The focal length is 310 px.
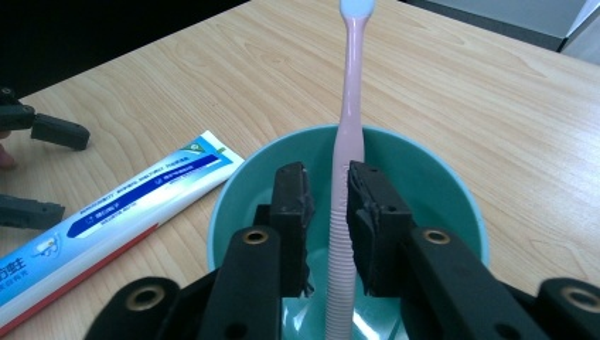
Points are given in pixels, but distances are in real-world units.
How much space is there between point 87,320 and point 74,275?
0.093 ft

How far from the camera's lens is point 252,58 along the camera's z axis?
0.35 m

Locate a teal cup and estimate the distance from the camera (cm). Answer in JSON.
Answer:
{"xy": [234, 191], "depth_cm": 11.4}

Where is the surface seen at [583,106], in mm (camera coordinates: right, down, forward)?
(237, -52, 255)

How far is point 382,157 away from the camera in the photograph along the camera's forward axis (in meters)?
0.13

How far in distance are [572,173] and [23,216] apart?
38.2 centimetres

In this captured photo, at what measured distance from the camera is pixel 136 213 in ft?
0.67

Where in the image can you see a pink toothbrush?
[350, 106]

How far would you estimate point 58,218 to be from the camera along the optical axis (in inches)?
8.68

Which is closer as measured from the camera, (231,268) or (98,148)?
(231,268)

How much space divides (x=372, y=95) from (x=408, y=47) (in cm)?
9.3

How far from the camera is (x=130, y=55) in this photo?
1.276 feet

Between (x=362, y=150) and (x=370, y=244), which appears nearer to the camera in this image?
(x=370, y=244)

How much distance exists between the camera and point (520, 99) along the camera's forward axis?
0.27 meters

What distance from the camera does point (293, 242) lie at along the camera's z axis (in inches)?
2.90

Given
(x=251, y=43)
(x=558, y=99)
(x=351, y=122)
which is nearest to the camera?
(x=351, y=122)

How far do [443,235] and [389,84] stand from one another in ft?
0.84

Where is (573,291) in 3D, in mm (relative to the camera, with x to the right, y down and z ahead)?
(50, 22, 56)

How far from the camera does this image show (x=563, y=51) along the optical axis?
1276 millimetres
